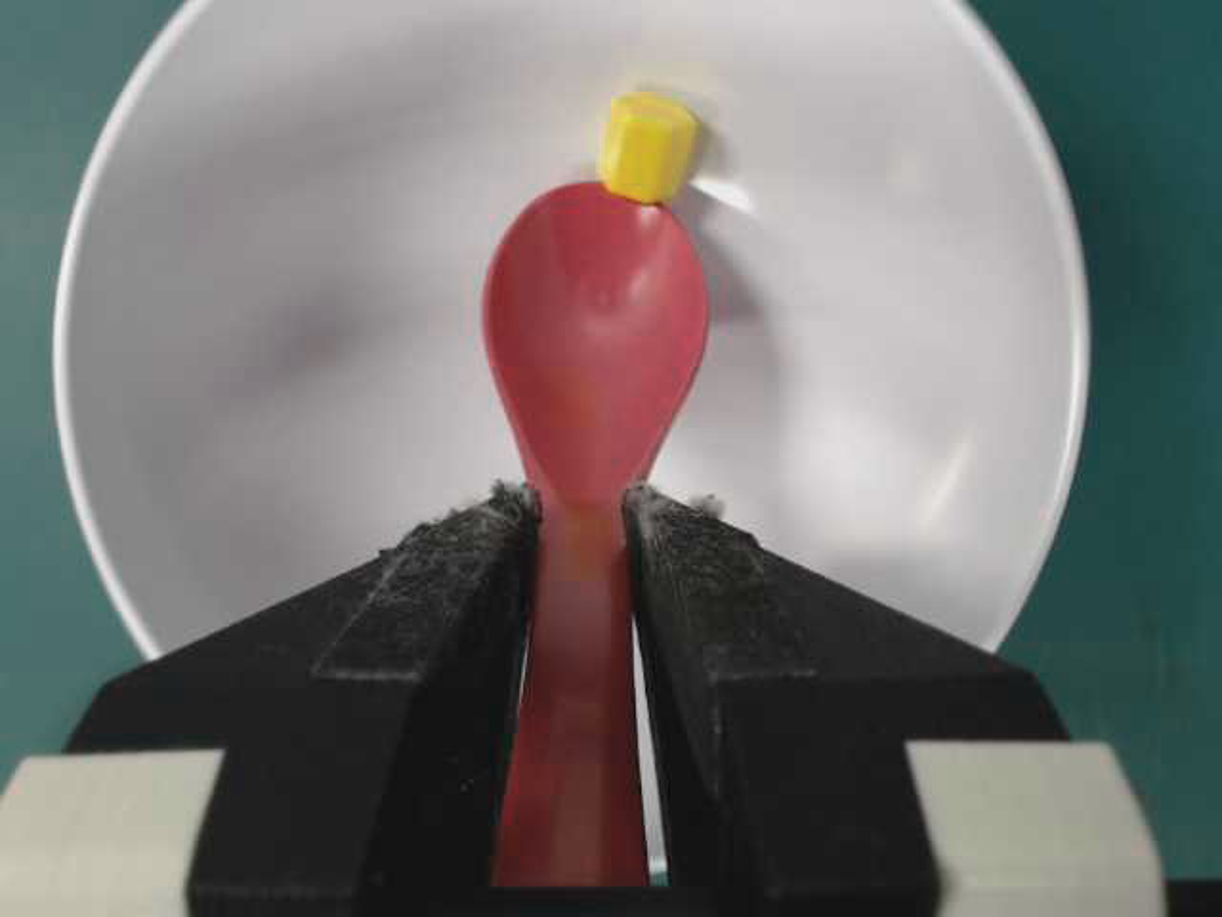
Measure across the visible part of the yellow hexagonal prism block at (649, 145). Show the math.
Actual span ≈ 2.0 cm
Edges: (631, 201), (666, 96)
Apparent span = √((666 − 631)² + (201 − 96)²) = 111 px
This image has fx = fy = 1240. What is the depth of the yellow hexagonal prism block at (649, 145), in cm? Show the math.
Depth = focal length × actual span ÷ apparent span = 1240 × 2.0 ÷ 111 = 22.3 cm
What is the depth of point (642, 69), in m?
0.225
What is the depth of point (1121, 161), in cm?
24.6
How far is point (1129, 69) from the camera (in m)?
0.246
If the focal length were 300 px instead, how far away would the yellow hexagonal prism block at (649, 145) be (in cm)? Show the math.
Depth = focal length × actual span ÷ apparent span = 300 × 2.0 ÷ 111 = 5.4 cm
